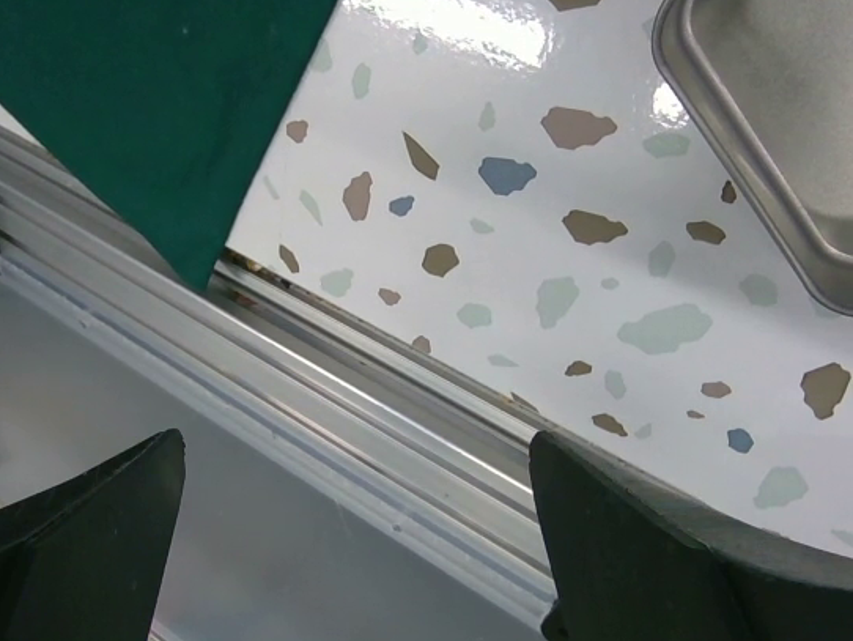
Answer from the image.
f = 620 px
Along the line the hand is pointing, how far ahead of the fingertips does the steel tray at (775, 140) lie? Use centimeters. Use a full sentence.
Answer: For the fingertips to be even with the steel tray at (775, 140), the arm must advance 6.2 centimetres.
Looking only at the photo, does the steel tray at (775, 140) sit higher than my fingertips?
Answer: Yes.
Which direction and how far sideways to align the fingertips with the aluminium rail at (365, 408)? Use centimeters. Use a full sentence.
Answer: The arm's lateral step to align the jaws with the aluminium rail at (365, 408) is 0.3 centimetres right.
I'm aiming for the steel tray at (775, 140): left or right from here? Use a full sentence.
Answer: To line up with the steel tray at (775, 140), the gripper must shift right.
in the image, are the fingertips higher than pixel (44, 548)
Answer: Yes.
